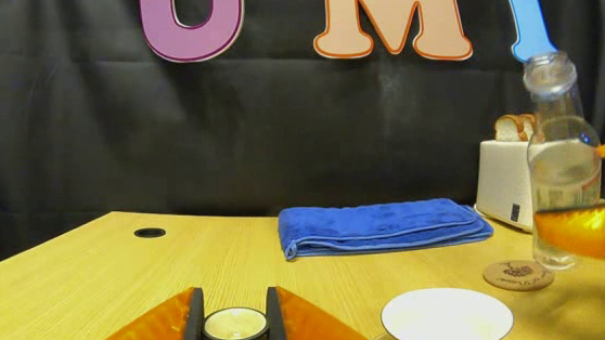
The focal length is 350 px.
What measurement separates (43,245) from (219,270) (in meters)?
0.262

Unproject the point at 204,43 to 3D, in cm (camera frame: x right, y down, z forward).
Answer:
(-16.9, -25.5, 56.0)

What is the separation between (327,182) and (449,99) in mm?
306

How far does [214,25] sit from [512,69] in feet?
2.036

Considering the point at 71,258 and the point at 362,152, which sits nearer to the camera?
the point at 71,258

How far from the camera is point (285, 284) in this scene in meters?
0.372

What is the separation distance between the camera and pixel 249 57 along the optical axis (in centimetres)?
60.7

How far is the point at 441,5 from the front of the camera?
1.958ft

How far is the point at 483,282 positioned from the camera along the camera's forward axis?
0.341 m

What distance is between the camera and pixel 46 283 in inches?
11.00

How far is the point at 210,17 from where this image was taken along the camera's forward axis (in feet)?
1.765

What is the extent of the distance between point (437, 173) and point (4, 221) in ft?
2.713

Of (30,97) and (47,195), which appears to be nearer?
(30,97)

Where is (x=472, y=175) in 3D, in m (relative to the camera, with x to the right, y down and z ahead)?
(0.357, 0.021, 0.665)

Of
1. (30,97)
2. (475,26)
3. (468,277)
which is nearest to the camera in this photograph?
(468,277)

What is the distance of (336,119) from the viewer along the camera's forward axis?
25.14 inches

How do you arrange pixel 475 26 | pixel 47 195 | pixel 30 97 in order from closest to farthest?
pixel 30 97
pixel 47 195
pixel 475 26

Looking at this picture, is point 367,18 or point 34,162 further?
point 367,18

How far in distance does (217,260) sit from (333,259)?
0.506 ft

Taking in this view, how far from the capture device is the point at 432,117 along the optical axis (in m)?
0.642

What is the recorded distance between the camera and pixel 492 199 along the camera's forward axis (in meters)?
0.583

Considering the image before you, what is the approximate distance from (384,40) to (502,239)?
1.474ft

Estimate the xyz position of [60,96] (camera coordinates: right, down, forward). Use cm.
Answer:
(-46.0, -15.4, 53.3)
